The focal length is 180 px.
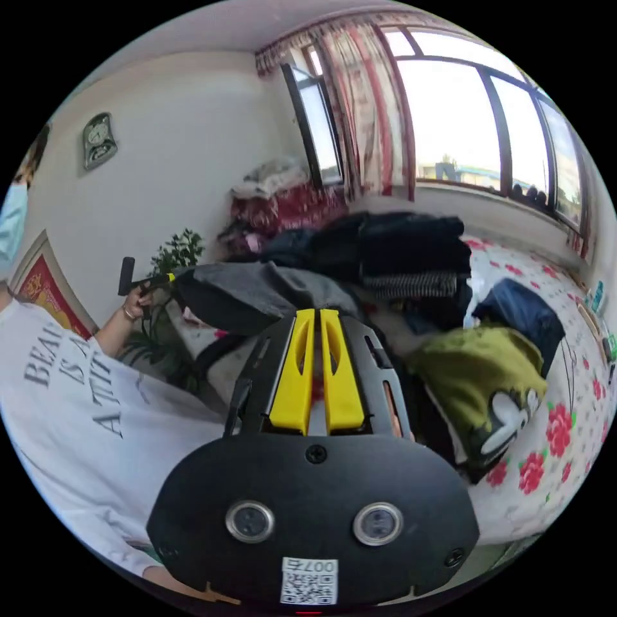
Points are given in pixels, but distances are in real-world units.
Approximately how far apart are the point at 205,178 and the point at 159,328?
1.386 metres

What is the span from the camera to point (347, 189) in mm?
1617

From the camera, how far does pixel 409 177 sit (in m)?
1.218

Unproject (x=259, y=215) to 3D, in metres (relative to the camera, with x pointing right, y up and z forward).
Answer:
(-0.412, 0.811, 1.333)

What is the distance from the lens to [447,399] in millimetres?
295

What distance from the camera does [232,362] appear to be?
66.1 centimetres

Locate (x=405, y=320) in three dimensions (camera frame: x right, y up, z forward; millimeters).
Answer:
(379, -25, 653)

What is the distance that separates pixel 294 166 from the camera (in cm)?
139.5

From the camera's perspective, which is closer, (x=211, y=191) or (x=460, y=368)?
(x=460, y=368)

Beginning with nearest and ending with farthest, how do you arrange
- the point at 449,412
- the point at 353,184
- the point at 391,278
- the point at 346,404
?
1. the point at 346,404
2. the point at 449,412
3. the point at 391,278
4. the point at 353,184

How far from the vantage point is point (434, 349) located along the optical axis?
1.157ft

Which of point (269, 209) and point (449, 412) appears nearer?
point (449, 412)

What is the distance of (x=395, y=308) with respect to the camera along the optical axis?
0.716 metres

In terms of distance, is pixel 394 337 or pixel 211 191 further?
pixel 211 191

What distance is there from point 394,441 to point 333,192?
209.3 cm

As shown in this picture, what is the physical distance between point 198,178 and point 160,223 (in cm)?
52.2

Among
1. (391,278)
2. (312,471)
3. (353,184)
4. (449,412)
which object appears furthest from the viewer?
(353,184)

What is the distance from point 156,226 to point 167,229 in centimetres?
10.3

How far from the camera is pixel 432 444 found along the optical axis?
307mm

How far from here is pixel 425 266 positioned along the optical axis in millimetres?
508

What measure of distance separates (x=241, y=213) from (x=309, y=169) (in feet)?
2.652

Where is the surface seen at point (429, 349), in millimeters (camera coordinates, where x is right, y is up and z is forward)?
(279, -84, 362)

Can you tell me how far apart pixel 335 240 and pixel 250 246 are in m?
0.859
